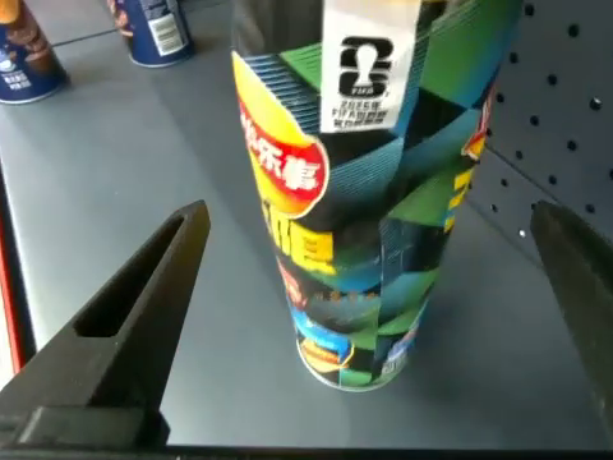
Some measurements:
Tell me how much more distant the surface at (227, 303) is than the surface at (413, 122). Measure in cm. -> 17.0 cm
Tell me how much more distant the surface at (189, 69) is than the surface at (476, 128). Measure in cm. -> 32.7 cm
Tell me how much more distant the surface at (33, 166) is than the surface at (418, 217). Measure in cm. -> 22.7 cm
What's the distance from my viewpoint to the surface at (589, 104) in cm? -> 19.8 cm
